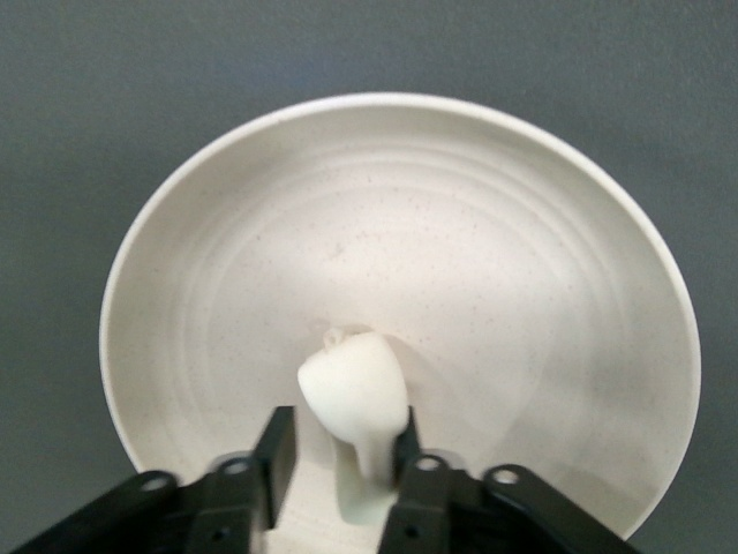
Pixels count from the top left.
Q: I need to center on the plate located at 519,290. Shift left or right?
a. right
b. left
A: a
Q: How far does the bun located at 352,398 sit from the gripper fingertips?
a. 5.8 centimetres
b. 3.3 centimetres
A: b
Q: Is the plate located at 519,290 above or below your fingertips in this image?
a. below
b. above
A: b
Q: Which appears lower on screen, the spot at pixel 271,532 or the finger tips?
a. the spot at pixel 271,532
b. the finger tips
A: a
